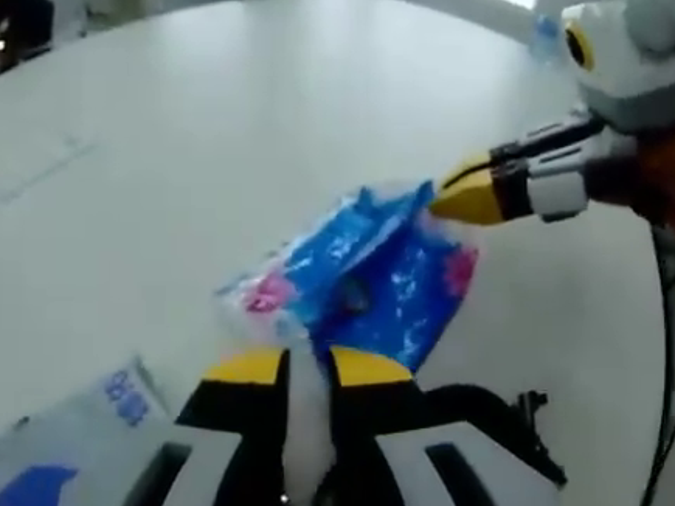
Pixel column 514, row 308 — depth? In millimeters, please. Reply in plain English.
Roughly 201 mm.
depth check: pixel column 438, row 62 beyond the blue packet at column 373, row 281?
yes
need distance the blue packet at column 373, row 281 to pixel column 433, row 295
In millimeters, please. Reply in plain English.
Somewhere around 38 mm.
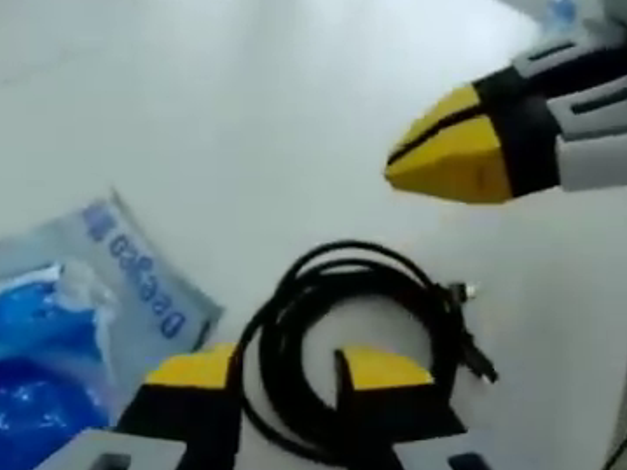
The white worktop at column 236, row 79 — depth? In millimeters, please. Reply in plain English.
Roughly 312 mm.
depth check: pixel column 51, row 63 beyond the blue packet at column 9, row 359?
yes
need distance the white worktop at column 236, row 79 to the blue packet at column 9, row 359
In millimeters, please. Reply in plain English.
Somewhere around 290 mm.
